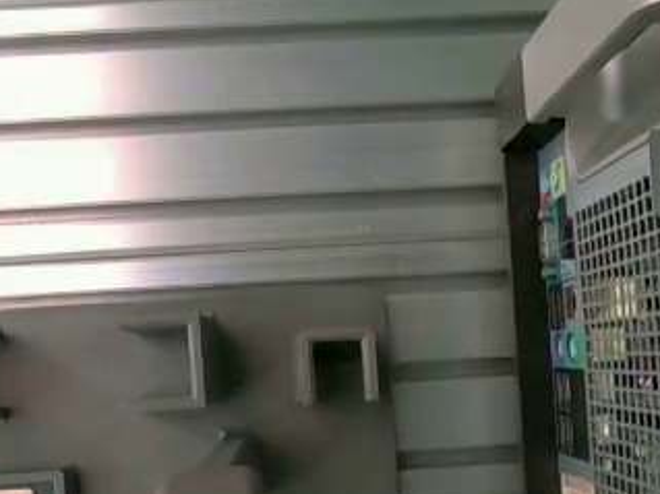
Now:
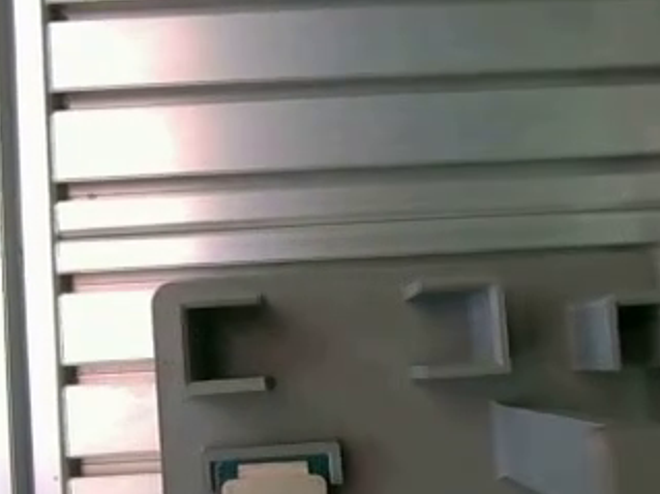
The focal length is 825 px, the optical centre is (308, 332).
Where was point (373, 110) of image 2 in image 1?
[114, 150]
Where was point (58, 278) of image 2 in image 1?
out of view
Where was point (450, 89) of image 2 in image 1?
[190, 129]
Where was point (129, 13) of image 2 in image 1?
out of view
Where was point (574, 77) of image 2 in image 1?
[312, 117]
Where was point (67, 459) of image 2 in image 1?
out of view
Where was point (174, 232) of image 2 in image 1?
out of view
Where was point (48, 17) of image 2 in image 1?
out of view
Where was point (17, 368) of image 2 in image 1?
out of view
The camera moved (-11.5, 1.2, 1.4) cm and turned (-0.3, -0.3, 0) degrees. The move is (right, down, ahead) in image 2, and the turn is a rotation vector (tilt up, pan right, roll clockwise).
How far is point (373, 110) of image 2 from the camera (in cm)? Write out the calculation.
In image 1: (114, 150)
Lens distortion: small
Corrected for the turn = (114, 150) rotated by (0.3, 0.3, 0) degrees = (118, 146)
Disparity in x = 118 - 373 = -255 px
Pixels from centre = 118 - 308 = -190 px
Depth = (focal length * move right - pixels from centre * move ahead) / disparity = (825 * (-11.5) - (-190) * 1.4) / (-255) = (-9487.5 - (-266)) / (-255) = -9221.5 / (-255) = 36.2 cm
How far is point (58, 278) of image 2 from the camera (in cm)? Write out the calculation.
In image 1: out of view, so can't triangulate
Depth: about 35.9 cm
